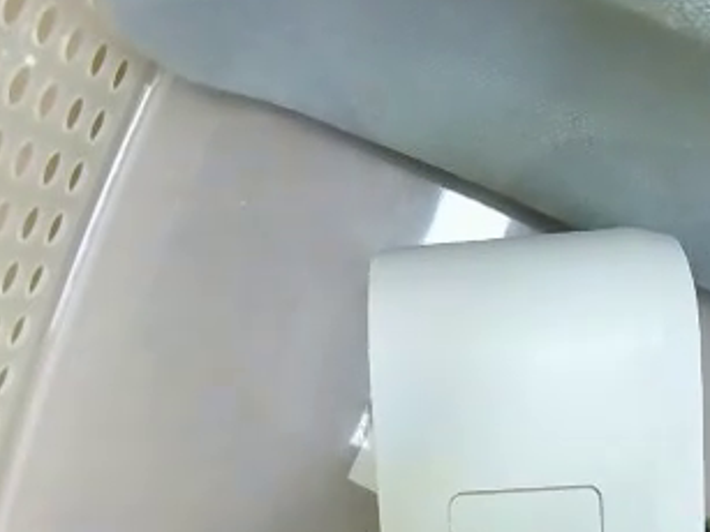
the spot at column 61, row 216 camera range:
7.0 inches
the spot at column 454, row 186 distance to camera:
7.4 inches
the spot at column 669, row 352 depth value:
4.2 inches
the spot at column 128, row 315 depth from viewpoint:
7.6 inches
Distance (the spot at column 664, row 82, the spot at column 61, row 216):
5.0 inches
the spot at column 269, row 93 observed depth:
6.7 inches
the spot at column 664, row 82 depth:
4.5 inches
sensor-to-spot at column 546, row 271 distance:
4.4 inches
